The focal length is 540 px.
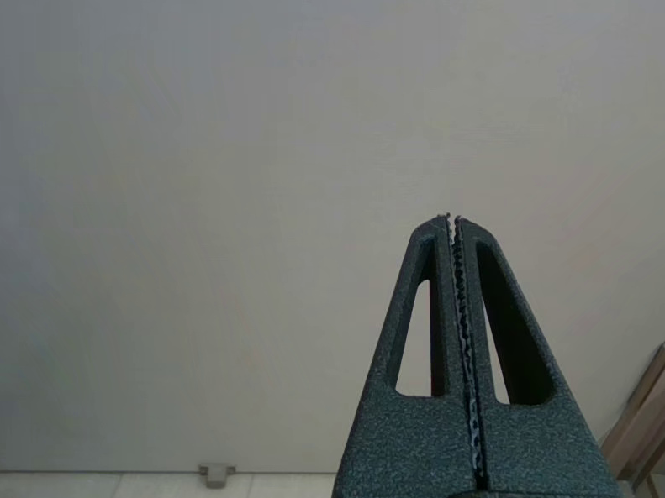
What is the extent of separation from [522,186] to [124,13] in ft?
1.27

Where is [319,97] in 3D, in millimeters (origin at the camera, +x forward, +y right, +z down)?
(489, -10, -135)

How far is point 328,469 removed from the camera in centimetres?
83.4

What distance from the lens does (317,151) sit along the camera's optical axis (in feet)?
1.70

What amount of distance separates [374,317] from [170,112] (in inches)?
12.31

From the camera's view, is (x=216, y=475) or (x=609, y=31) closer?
(x=609, y=31)

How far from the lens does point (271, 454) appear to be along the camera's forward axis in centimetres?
81.4

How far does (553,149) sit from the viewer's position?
0.50 metres

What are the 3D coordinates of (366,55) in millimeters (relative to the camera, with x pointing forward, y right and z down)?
(465, 31, -165)

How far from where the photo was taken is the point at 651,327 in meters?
0.64

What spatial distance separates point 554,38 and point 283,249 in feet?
1.09

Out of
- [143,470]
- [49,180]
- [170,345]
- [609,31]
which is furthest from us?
[143,470]

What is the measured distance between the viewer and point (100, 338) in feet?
2.21

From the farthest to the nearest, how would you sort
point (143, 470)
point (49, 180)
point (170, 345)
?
1. point (143, 470)
2. point (170, 345)
3. point (49, 180)

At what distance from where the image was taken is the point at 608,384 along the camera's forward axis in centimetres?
70.4

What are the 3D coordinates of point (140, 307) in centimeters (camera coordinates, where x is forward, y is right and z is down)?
(64.3, -21.7, 6.9)

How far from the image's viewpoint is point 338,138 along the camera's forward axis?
1.674 feet

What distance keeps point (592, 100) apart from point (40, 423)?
79.9 cm

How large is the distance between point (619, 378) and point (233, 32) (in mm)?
643

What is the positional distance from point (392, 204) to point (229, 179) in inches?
6.36

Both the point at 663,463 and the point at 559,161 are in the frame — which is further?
the point at 663,463

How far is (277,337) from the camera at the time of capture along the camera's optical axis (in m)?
0.67

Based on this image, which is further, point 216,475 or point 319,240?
point 216,475
